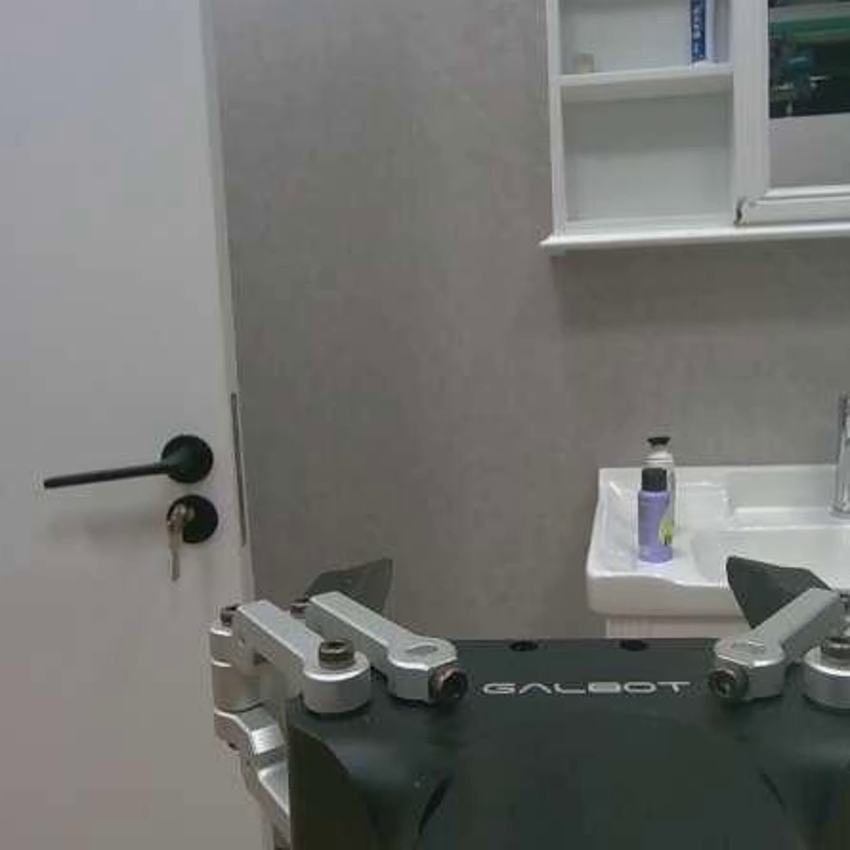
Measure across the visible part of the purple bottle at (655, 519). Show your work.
Actual size ≈ 12.5 cm
Edge pixels: (655, 468), (655, 562)
Size in the image = 562 - 468 = 94 px
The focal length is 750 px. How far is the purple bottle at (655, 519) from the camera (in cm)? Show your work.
Depth = focal length * actual size / size in the image = 750 * 12.5 / 94 = 99.7 cm
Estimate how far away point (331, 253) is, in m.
1.33
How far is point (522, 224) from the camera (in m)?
1.28
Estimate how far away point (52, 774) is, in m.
0.83
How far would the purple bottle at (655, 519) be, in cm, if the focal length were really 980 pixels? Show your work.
Depth = focal length * actual size / size in the image = 980 * 12.5 / 94 = 130.3 cm
